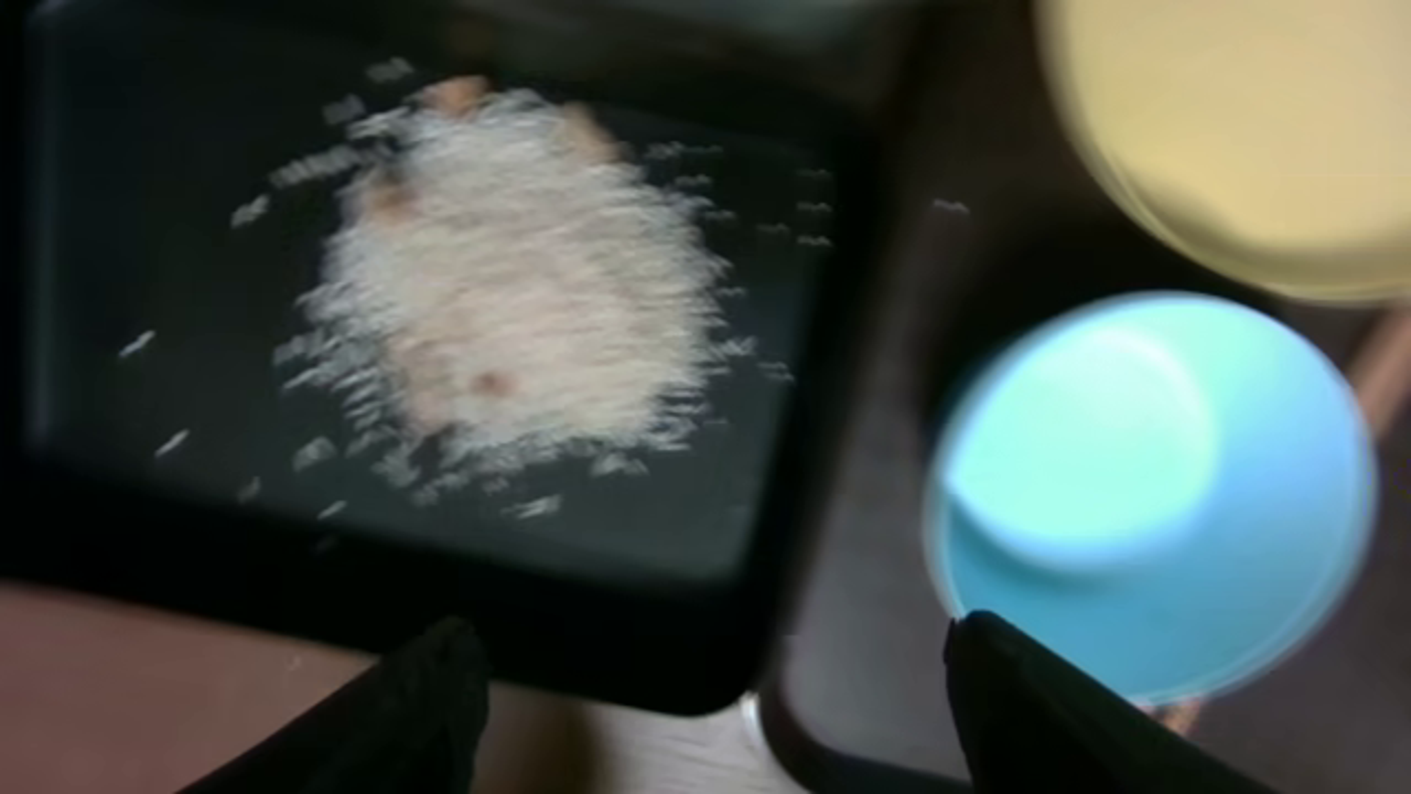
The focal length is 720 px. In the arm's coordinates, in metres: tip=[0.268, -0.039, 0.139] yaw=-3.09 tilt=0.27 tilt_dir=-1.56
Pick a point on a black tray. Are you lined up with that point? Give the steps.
Black tray: pixel (614, 594)
Where the gripper would land: (703, 417)
Gap right in the picture ≈ -0.031 m
Gap up in the picture ≈ -0.065 m
Picture right, in the arm's axes = (cos(yaw), sin(yaw)) = (cos(-3.09), sin(-3.09)) = (-0.999, -0.052)
Picture up, in the arm's axes = (-sin(yaw), cos(yaw)) = (0.052, -0.999)
Move = gap right * picture right + gap up * picture up = -0.031 * (-0.999, -0.052) + (-0.065) * (0.052, -0.999) = (0.028, 0.067) m
Goal = tip + move = (0.268, -0.039) + (0.028, 0.067) = (0.296, 0.028) m
Distance to move = sqrt(0.028^2 + 0.067^2) = 0.073 m
Lined up (within 0.02 m)? 0.073 >= 0.02, so no
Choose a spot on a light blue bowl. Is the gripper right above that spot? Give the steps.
Light blue bowl: pixel (1154, 484)
Where the gripper would land: (703, 417)
Gap right in the picture ≈ 0.154 m
Gap up in the picture ≈ -0.022 m
Picture right, in the arm's axes = (cos(yaw), sin(yaw)) = (cos(-3.09), sin(-3.09)) = (-0.999, -0.052)
Picture up, in the arm's axes = (-sin(yaw), cos(yaw)) = (0.052, -0.999)
Move = gap right * picture right + gap up * picture up = 0.154 * (-0.999, -0.052) + (-0.022) * (0.052, -0.999) = (-0.155, 0.014) m
Goal = tip + move = (0.268, -0.039) + (-0.155, 0.014) = (0.113, -0.025) m
Distance to move = sqrt((-0.155)^2 + 0.014^2) = 0.156 m
Lined up (within 0.02 m)? 0.156 >= 0.02, so no
